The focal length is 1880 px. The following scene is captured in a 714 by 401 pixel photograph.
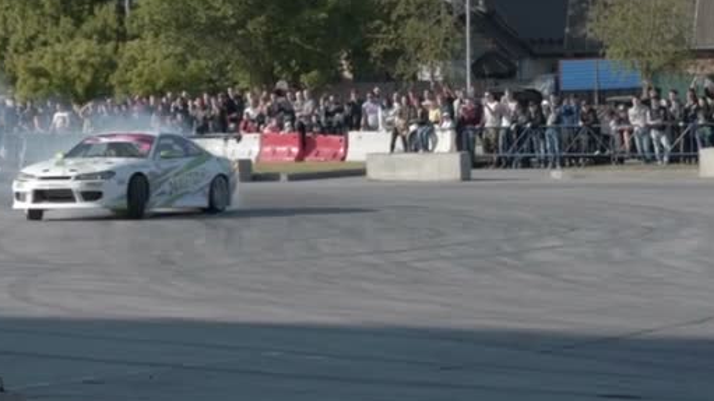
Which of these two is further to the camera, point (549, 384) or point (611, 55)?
point (611, 55)

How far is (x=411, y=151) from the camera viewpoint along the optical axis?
42006 mm

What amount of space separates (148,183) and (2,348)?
505 inches

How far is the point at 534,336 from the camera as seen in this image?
546 inches

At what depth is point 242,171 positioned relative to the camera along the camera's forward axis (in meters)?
38.7

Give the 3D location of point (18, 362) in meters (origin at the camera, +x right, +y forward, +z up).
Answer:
(-2.28, 12.67, -1.09)

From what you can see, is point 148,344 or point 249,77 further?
point 249,77

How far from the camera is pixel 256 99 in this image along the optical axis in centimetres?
4949

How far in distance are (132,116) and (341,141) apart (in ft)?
18.5

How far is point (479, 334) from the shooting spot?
13977 mm

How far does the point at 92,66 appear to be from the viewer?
68755mm

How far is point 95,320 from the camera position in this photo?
15.0 metres

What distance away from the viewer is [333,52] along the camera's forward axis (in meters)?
64.7

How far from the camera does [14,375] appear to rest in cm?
1207

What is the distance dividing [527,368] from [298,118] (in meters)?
34.6

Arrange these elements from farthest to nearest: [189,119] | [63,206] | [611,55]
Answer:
[611,55] > [189,119] > [63,206]

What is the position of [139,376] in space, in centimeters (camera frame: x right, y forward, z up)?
(-138, 1194, -112)

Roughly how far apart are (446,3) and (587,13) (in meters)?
11.4

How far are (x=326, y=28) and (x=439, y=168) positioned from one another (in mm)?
27386

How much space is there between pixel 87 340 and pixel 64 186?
11820 millimetres

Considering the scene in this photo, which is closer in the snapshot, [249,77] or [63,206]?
[63,206]

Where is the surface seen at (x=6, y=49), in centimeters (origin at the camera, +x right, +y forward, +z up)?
(-1411, 7552, 607)

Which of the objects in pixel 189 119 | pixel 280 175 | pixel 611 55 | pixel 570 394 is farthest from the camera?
pixel 611 55
